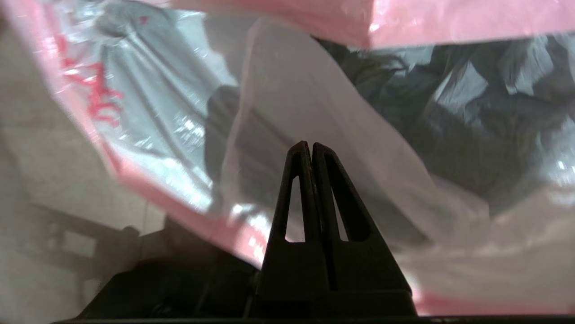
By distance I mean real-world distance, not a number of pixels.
A straight line from the spot at pixel (63, 183) to the spot at pixel (54, 236) would be 15 centimetres long.
The depth at the spot at pixel (120, 243) is 59 centimetres.
The segment joining the spot at pixel (51, 186) and the spot at pixel (120, 243) has a length of 16 centimetres.
Between the spot at pixel (54, 236) and the spot at pixel (59, 136), the object deeper in the scene is the spot at pixel (54, 236).
The spot at pixel (51, 186) has a depth from the camera of 54 centimetres.
Along the camera's viewing axis, the spot at pixel (85, 224) is 57 centimetres out.
The spot at pixel (63, 183) sits 53 centimetres from the camera.
Measured point to point, the spot at pixel (85, 224) and the spot at pixel (59, 136) are 19 centimetres apart.
